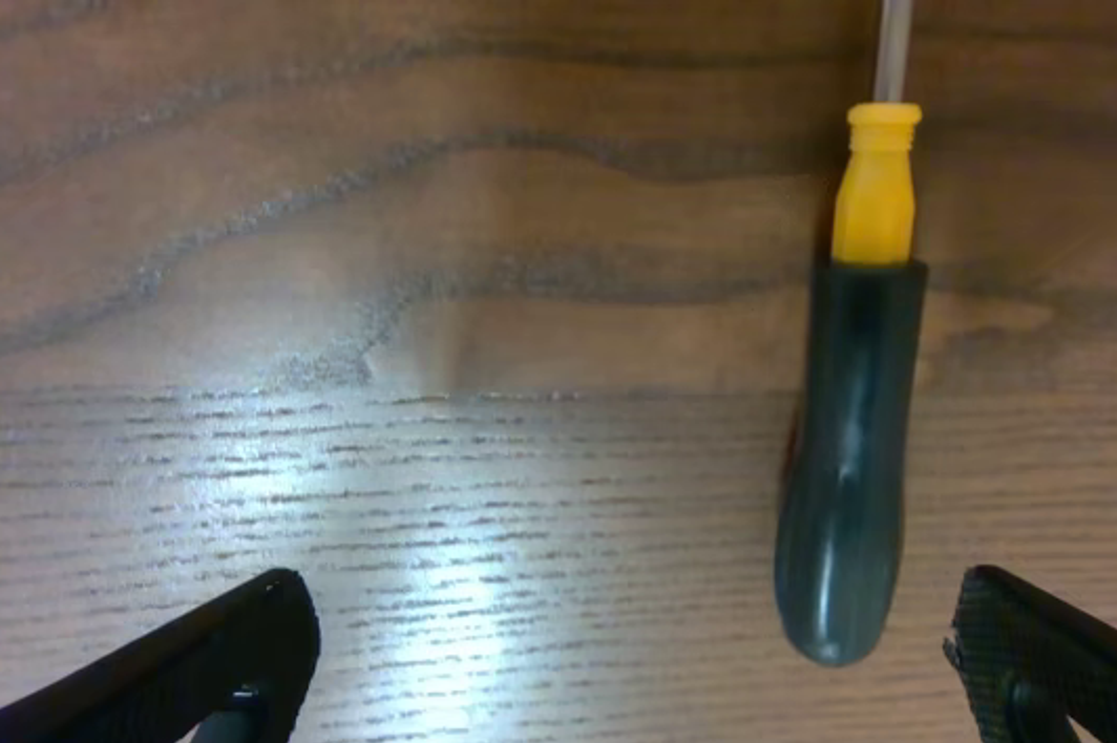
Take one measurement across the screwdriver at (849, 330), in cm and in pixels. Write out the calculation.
Physical span: about 1.7 cm
Opposite edges: (812, 325), (916, 339)
Span in pixels = sqrt((916 - 812)^2 + (339 - 325)^2) = 105 px
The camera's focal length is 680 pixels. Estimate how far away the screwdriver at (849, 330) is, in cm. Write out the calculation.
Distance from the camera = focal length * physical span / span in pixels = 680 * 1.7 / 105 = 11.0 cm
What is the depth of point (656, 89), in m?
0.109
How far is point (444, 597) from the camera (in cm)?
13.9
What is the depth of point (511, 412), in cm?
12.6
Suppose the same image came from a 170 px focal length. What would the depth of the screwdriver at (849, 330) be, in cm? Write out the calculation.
Distance from the camera = focal length * physical span / span in pixels = 170 * 1.7 / 105 = 2.8 cm
